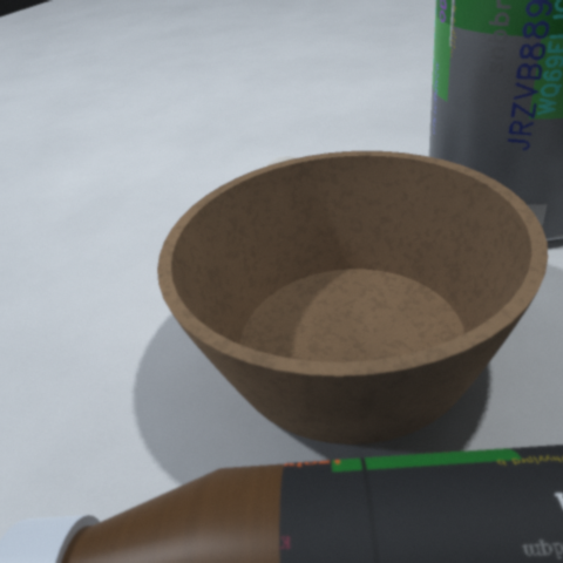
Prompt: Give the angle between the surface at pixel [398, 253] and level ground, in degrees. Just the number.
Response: 70

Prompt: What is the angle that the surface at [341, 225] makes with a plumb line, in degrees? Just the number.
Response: 19

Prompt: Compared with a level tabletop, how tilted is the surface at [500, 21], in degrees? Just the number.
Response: 90

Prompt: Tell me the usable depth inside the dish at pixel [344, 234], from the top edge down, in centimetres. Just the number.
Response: 4.1

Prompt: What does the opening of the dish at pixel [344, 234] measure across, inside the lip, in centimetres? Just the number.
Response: 10.0

